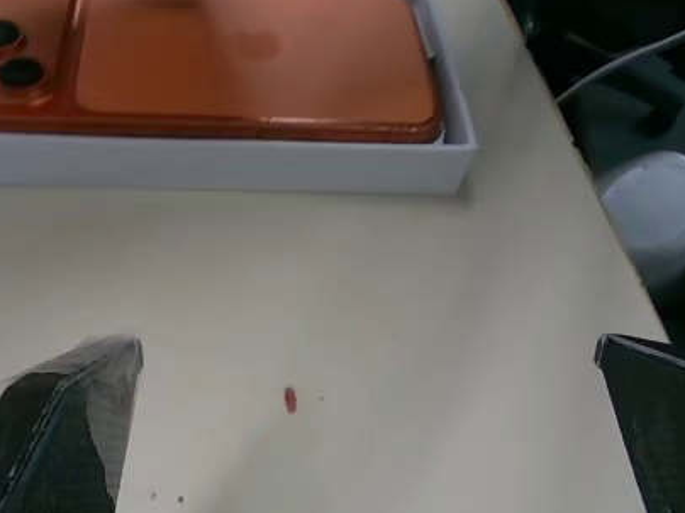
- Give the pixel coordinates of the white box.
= (163, 168)
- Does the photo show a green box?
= No
